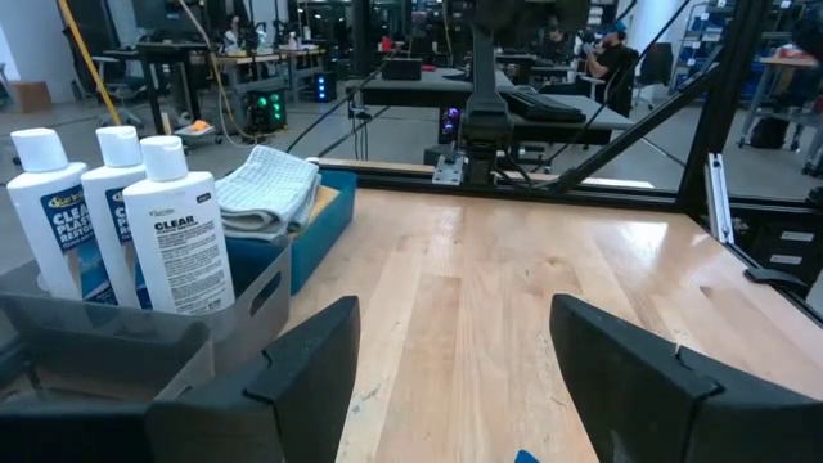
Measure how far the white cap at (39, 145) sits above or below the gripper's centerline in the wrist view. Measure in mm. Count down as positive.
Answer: -13
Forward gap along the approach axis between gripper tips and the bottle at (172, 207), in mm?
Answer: 202
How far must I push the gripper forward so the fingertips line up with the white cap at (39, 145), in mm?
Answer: 222
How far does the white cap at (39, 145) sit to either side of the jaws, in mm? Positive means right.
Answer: -298
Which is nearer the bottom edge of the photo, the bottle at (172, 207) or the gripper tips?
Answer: the gripper tips
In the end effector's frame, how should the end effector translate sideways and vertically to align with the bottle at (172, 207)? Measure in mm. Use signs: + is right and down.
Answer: [-193, 31]
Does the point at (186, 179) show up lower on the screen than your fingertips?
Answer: no
